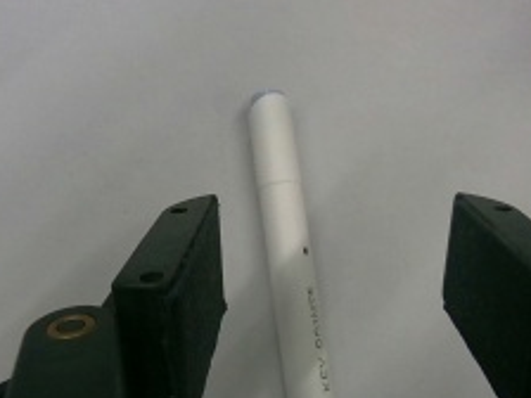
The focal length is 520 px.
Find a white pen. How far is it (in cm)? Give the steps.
Location: (302, 342)
Edges: (276, 322), (319, 315)
Size in pixels = sqrt((319 - 276)^2 + (322 - 315)^2) = 44 px
Physical size: about 1.2 cm
Distance from the camera = focal length * physical size / size in pixels = 520 * 1.2 / 44 = 14.2 cm
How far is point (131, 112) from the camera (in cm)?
15.6
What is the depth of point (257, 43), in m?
0.17
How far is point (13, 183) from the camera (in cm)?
14.6
